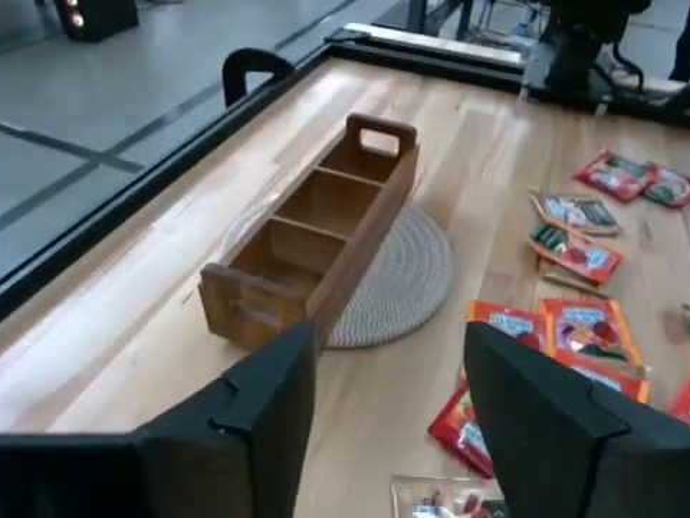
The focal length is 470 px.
**Question:** Which has the larger depth value, pixel 95,154 or pixel 676,344?
Options: pixel 676,344 | pixel 95,154
**Answer:** pixel 95,154

**Question:** Depth check: is pixel 236,301 in front of the round woven mat at 407,274 from the camera's point of view?
Options: No | Yes
**Answer:** Yes

**Question:** Distance from pixel 562,108 to pixel 236,301?
Options: 25 centimetres | 115 centimetres | 53 centimetres
**Answer:** 53 centimetres

**Question:** Which has the larger distance to the camera, pixel 611,295 or pixel 562,108?
Options: pixel 611,295 | pixel 562,108
**Answer:** pixel 562,108

**Question:** Please determine how far apart the round woven mat at 407,274 and pixel 95,154 are.
Options: 411 centimetres | 211 centimetres
**Answer:** 211 centimetres

**Question:** I want to know how far pixel 272,253 is from the camera.
Options: 37 centimetres | 101 centimetres | 61 centimetres | 22 centimetres
**Answer:** 37 centimetres

